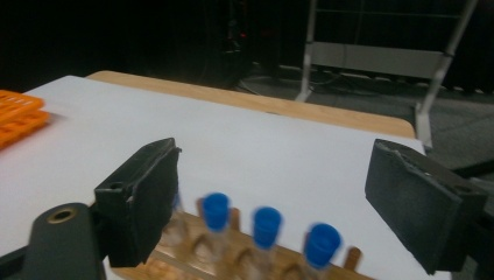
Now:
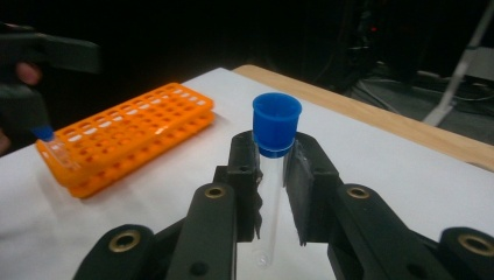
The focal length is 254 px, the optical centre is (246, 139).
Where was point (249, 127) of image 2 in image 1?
[90, 120]
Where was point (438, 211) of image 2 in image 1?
[230, 145]
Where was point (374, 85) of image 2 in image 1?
[253, 83]
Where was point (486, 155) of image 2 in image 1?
[278, 106]
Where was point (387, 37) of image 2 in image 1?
[254, 41]
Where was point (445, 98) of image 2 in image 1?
[304, 84]
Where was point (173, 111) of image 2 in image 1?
out of view
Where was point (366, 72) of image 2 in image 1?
[245, 73]
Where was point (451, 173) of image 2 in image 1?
[246, 119]
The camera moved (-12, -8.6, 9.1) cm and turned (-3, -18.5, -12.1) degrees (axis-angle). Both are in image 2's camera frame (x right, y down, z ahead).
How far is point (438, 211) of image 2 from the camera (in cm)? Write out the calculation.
Same point in image 1: (230, 145)
Lens distortion: small
With the camera's turn undone = (230, 145) rotated by (3, 18.5, 12.1) degrees = (313, 137)
Shift in x = 313 - 438 = -125 px
Pixels from centre = 313 - 246 = 67 px
Depth = (focal length × move right - pixels from centre × move ahead) / shift = (254 × (-12) - 67 × 9.1) / (-125) = (-3048 - 609.7) / (-125) = -3657.7 / (-125) = 29.3 cm
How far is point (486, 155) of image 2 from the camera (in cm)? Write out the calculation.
Same point in image 1: (278, 106)
Lens distortion: small
With the camera's turn undone = (278, 106) rotated by (3, 18.5, 12.1) degrees = (377, 106)
Shift in x = 377 - 486 = -109 px
Pixels from centre = 377 - 246 = 131 px
Depth = (focal length × move right - pixels from centre × move ahead) / shift = (254 × (-12) - 131 × 9.1) / (-109) = (-3048 - 1192.1) / (-109) = -4240.1 / (-109) = 38.9 cm
